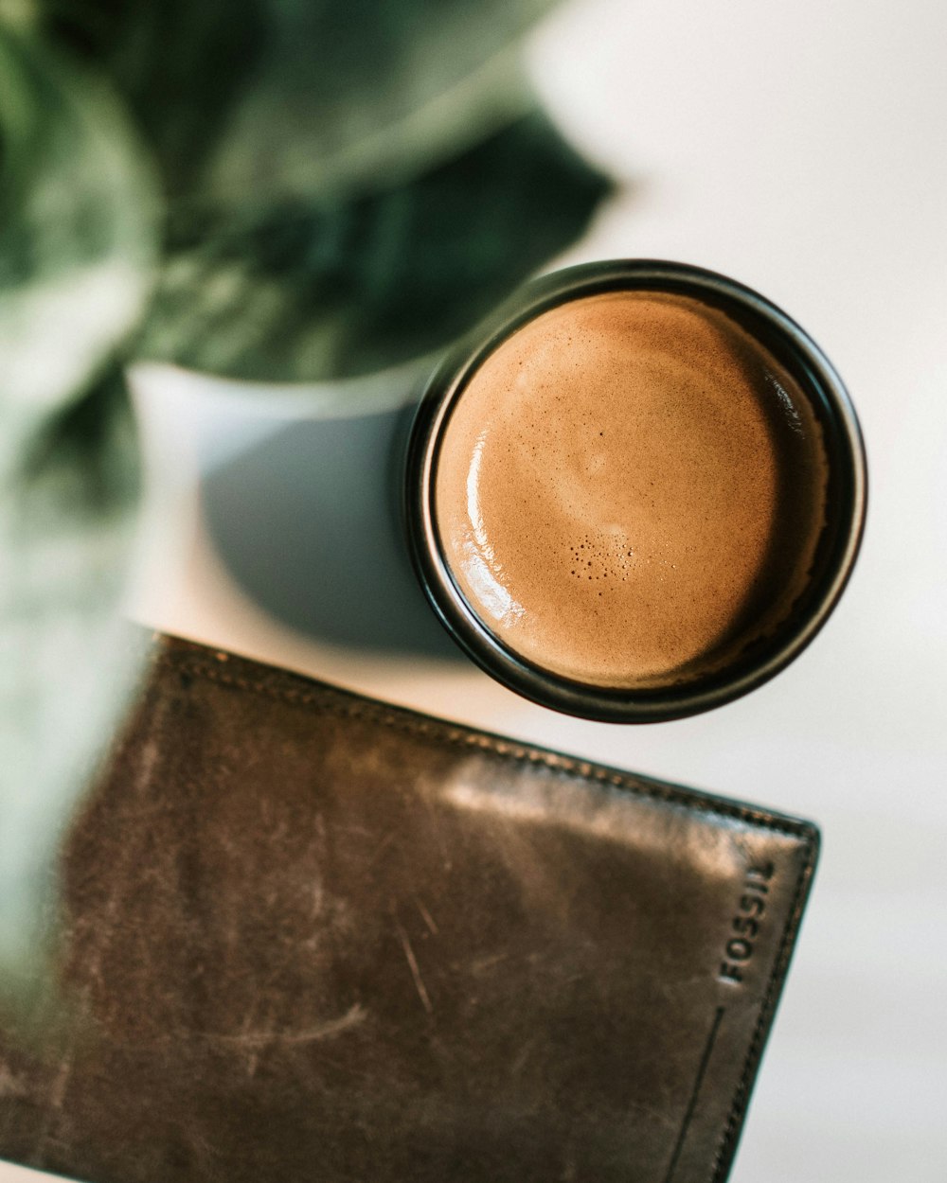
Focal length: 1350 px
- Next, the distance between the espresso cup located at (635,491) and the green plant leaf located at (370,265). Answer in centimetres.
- 5.5 centimeters
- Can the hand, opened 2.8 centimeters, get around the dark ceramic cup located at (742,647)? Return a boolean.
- false
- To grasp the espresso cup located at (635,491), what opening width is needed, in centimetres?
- 6.8 centimeters
